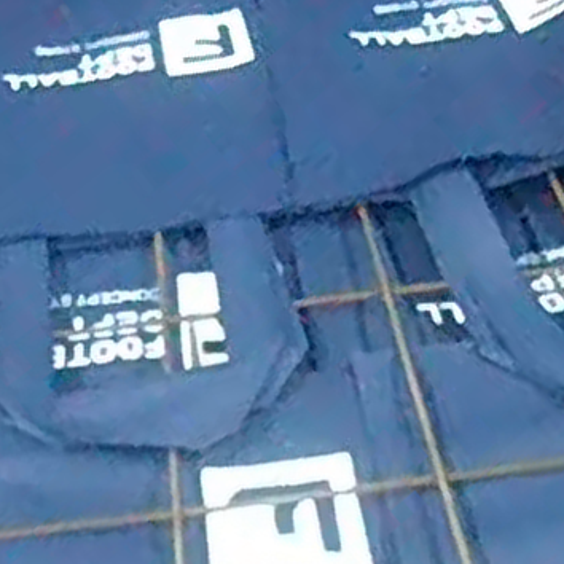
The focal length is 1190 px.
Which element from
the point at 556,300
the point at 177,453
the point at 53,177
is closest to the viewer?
the point at 177,453

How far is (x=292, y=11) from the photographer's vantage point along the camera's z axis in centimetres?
73.0

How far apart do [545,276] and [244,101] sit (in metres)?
0.198

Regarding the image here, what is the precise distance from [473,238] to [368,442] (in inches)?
4.98

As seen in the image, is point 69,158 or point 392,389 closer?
point 392,389

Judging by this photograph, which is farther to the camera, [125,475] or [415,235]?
[415,235]

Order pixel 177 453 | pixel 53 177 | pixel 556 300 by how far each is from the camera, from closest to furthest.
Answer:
1. pixel 177 453
2. pixel 556 300
3. pixel 53 177

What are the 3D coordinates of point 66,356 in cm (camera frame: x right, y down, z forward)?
(-9.8, 3.3, 53.9)

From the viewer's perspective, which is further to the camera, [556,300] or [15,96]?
[15,96]

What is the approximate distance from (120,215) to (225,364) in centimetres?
11.4

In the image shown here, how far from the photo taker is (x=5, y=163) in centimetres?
64.0

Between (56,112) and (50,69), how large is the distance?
4.4cm

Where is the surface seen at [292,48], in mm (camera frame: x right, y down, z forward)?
(6, -139, 701)

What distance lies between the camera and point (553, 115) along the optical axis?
0.631 m

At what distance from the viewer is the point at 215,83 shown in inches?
26.91

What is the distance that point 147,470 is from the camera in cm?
48.3

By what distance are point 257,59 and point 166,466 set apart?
0.295 m

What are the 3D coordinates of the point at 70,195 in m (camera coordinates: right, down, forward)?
(-0.110, -0.045, 0.611)

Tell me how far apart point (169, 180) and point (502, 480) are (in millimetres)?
236

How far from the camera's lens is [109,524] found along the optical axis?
46.4 cm

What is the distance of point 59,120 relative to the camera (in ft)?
2.193

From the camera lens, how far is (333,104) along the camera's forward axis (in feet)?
2.162

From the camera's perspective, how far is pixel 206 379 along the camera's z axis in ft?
1.705
